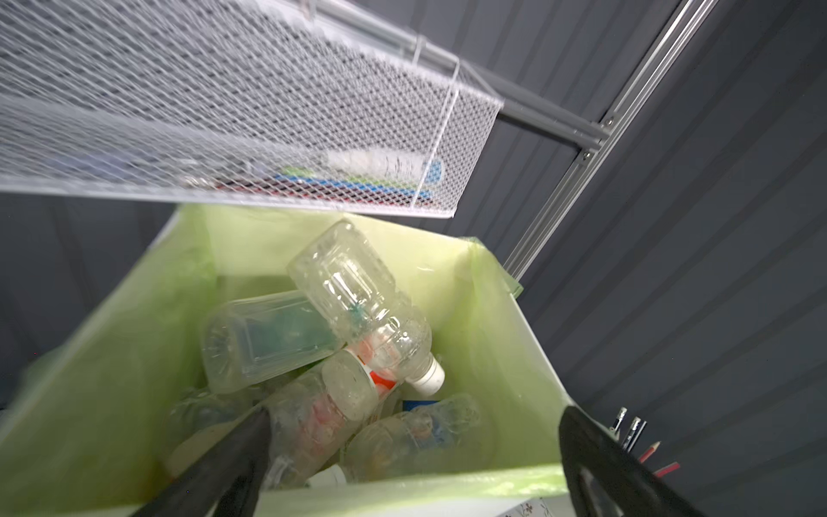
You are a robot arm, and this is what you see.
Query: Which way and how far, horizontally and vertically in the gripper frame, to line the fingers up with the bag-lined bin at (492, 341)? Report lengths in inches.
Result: The sideways and vertical offset from the gripper's axis to the bag-lined bin at (492, 341) is 3.1 in to the right and 4.1 in down.
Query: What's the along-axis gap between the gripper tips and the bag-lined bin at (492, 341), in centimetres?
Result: The remaining forward travel before the fingers are even with the bag-lined bin at (492, 341) is 15.6 cm.
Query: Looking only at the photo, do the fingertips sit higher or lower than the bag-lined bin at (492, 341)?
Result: The fingertips are lower in the photo.
